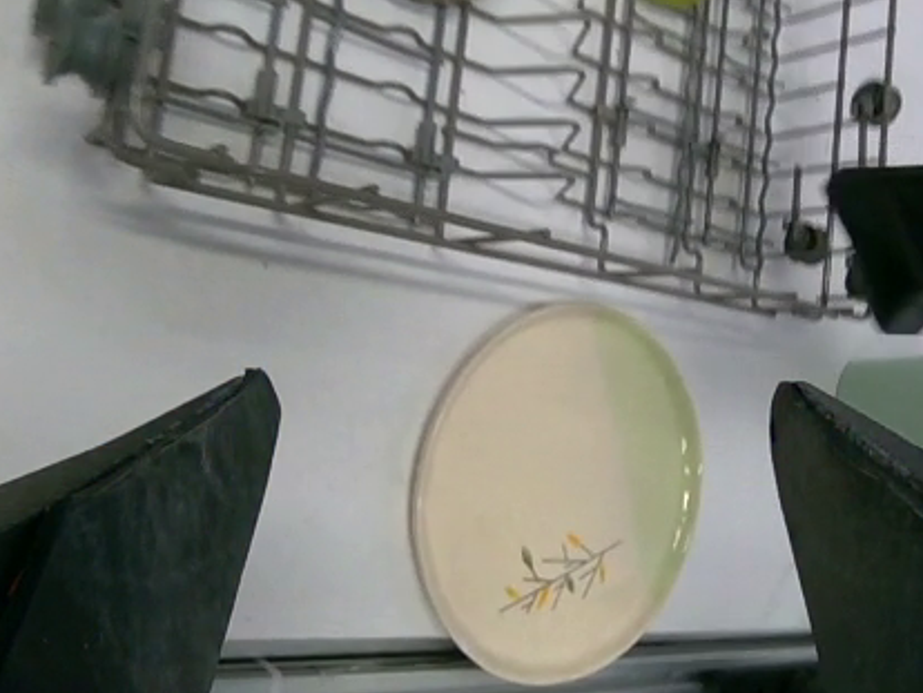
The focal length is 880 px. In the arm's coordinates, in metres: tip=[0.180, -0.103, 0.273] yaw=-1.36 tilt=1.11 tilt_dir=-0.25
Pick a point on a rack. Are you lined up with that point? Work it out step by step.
Rack: at (565, 123)
Spot straight below the gripper: (97, 353)
Error right in the picture ≈ 0.235 m
Error up in the picture ≈ 0.130 m
Picture right, in the arm's axes = (cos(yaw), sin(yaw)) = (cos(-1.36), sin(-1.36)) = (0.209, -0.978)
Picture up, in the arm's axes = (-sin(yaw), cos(yaw)) = (0.978, 0.209)
Move = error right × picture right + error up × picture up = 0.235 × (0.209, -0.978) + 0.130 × (0.978, 0.209) = (0.176, -0.203) m
Target = tip + move = (0.180, -0.103) + (0.176, -0.203) = (0.356, -0.306) m
Distance to move = √(0.176² + (-0.203)²) = 0.269 m
Lined up (within 0.02 m)? 0.269 ≥ 0.02, so no
